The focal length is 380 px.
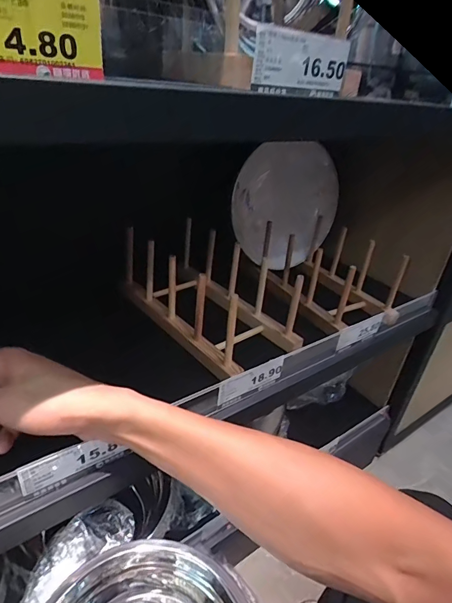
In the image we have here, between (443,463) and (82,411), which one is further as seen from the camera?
(443,463)

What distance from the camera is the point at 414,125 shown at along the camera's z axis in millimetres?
341

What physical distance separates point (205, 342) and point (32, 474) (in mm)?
232

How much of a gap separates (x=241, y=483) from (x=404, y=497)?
124 millimetres

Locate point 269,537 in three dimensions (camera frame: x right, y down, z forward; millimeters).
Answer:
(32, 174, 283)

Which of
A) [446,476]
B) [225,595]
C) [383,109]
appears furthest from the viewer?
[446,476]

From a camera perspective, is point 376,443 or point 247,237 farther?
point 376,443

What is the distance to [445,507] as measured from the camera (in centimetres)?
48.8

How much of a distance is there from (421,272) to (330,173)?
0.795 feet

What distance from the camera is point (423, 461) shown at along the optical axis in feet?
2.71

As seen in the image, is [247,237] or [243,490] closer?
[243,490]

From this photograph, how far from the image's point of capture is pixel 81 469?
0.33 meters

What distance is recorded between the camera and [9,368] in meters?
0.30

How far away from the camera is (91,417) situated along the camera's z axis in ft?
0.96

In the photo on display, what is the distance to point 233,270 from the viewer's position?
1.847 ft

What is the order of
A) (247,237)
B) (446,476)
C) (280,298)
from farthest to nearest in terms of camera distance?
1. (446,476)
2. (247,237)
3. (280,298)

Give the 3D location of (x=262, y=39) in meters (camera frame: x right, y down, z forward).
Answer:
(0.023, -0.167, 0.246)

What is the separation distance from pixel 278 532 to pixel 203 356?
221mm

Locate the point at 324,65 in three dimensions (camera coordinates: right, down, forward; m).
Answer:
(0.072, -0.174, 0.283)

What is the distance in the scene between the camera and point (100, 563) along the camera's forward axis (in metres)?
0.34

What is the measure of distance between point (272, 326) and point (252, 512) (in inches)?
10.70

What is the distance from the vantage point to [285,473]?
11.10 inches

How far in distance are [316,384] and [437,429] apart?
37.5 centimetres
